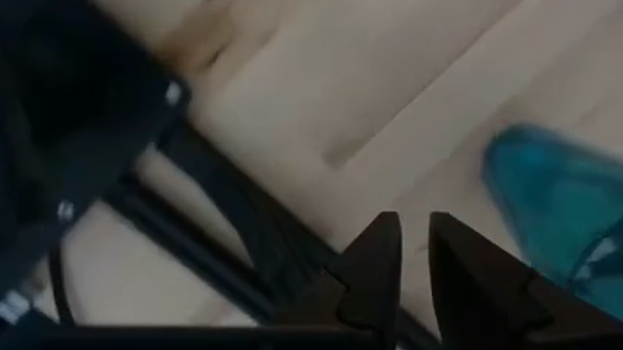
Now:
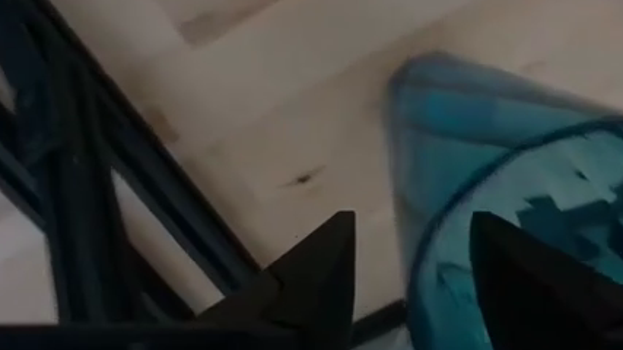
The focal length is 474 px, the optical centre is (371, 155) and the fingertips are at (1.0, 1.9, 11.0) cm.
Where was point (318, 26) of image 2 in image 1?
[424, 129]
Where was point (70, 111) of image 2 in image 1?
[281, 242]
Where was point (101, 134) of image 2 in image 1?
[299, 253]
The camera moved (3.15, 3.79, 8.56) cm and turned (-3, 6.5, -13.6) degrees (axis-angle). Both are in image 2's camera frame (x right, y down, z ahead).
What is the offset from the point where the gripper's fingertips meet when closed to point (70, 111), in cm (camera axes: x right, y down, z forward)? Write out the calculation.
In image 1: (281, 242)
Lens distortion: small
With the camera's turn undone = (281, 242) rotated by (3, -6.5, 13.6) degrees = (209, 189)
Parallax in x = 209 − 70 = 139 px
Pixels from centre = 209 − 371 = -162 px
Depth = (focal length × move right − pixels from centre × move ahead) ÷ parallax = (474 × 3.15 − (-162) × 8.56) ÷ 139 = (1493.1 − (-1386.72)) ÷ 139 = 2879.82 ÷ 139 = 20.7 cm
Right of the camera ≈ -13.3 cm
Down from the camera ≈ -1.9 cm
Offset = (right, down, depth) − fingertips = (-13.3, -1.9, 20.7) − (1.0, 1.9, 11.0) = (-14.3, -3.8, 9.7) cm
Would closing now pinch that exact spot? no
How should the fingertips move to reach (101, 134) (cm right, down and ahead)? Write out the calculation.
In image 1: (299, 253)
Lens distortion: small
With the camera's turn undone = (299, 253) rotated by (3, -6.5, 13.6) degrees = (225, 203)
Parallax in x = 225 − 101 = 124 px
Pixels from centre = 225 − 371 = -146 px
Depth = (focal length × move right − pixels from centre × move ahead) ÷ parallax = (474 × 3.15 − (-146) × 8.56) ÷ 124 = (1493.1 − (-1249.76)) ÷ 124 = 2742.86 ÷ 124 = 22.1 cm
Right of the camera = (x − centre x) × depth ÷ focal length = (101 − 371) × 22.1 ÷ 474 = -12.6 cm
Down from the camera = (y − centre y) × depth ÷ focal length = (134 − 155) × 22.1 ÷ 474 = -1.0 cm
Offset = (right, down, depth) − fingertips = (-12.6, -1.0, 22.1) − (1.0, 1.9, 11.0) = (-13.6, -2.9, 11.1) cm
Would closing now pinch that exact spot? no
